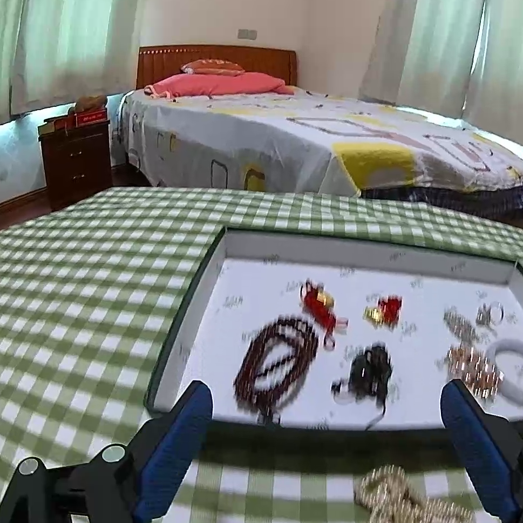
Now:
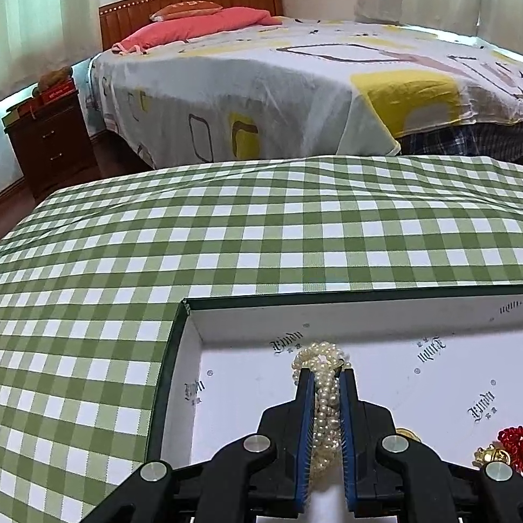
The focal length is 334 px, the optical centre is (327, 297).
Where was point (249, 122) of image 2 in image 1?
[259, 171]
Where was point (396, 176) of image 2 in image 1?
[352, 207]
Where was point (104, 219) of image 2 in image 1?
[163, 203]
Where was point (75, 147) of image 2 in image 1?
[96, 173]
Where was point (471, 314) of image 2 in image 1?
[371, 256]
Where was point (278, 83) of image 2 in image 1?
[284, 144]
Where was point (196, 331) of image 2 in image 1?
[225, 247]
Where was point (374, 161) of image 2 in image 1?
[340, 199]
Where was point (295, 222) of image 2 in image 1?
[283, 219]
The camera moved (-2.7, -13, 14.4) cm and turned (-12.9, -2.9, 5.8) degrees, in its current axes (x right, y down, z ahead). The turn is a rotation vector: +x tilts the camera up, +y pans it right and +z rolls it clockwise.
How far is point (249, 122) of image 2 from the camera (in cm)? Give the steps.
Same point in image 1: (259, 171)
Lens distortion: too large to triangulate
Depth ≈ 46.8 cm
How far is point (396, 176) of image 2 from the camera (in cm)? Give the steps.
Same point in image 1: (352, 207)
Lens distortion: too large to triangulate
Depth ≈ 31.9 cm
